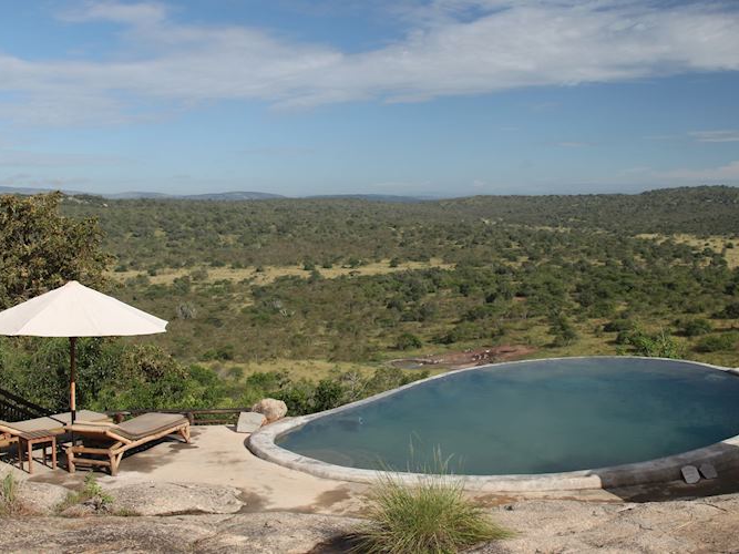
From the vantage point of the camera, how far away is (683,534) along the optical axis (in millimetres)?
5094

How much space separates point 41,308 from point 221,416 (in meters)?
3.62

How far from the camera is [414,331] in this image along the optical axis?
82.6 ft

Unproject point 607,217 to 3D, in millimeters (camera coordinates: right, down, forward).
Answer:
(26754, -6657, 79648)

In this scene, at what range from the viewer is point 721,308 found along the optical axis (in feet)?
84.5

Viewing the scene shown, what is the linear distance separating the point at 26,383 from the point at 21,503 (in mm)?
6259

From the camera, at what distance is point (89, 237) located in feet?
55.8

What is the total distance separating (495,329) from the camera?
78.9 ft

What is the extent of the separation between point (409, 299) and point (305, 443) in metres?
22.1

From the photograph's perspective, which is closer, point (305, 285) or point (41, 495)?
point (41, 495)

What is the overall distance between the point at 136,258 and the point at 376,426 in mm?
36789

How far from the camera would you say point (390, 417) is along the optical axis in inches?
439

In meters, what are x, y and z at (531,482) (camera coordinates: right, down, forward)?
(1.72, 2.19, 7.55)

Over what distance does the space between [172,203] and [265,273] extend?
3808cm

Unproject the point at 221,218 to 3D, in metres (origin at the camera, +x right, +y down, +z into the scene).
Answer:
(-13.31, -5.21, 63.37)

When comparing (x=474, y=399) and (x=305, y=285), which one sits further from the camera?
(x=305, y=285)

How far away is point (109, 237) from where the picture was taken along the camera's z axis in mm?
49276

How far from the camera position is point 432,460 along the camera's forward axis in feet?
31.0

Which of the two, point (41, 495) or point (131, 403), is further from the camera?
point (131, 403)

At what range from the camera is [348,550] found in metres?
5.17

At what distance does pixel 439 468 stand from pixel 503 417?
10.1ft

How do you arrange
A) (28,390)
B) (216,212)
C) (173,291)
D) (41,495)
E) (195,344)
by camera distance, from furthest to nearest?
(216,212) → (173,291) → (195,344) → (28,390) → (41,495)

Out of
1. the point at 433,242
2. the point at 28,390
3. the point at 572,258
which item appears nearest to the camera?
the point at 28,390
